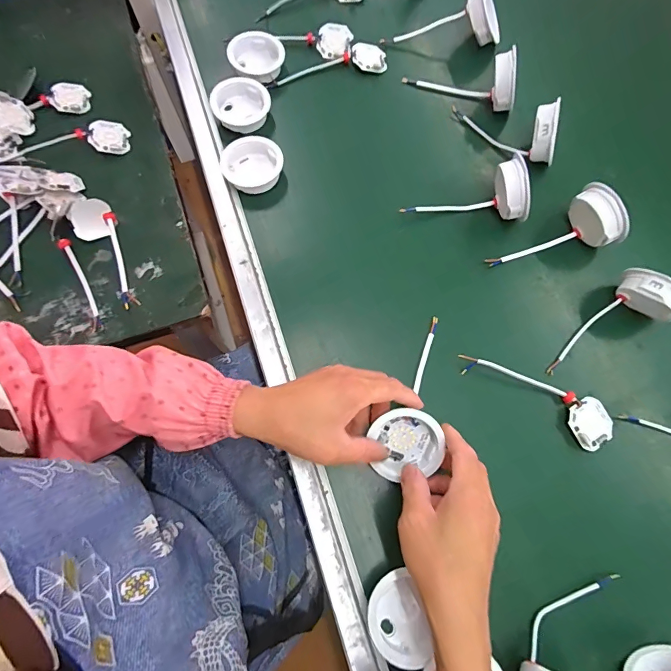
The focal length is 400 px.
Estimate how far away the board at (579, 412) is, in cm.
41.5
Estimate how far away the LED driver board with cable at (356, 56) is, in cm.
54.7
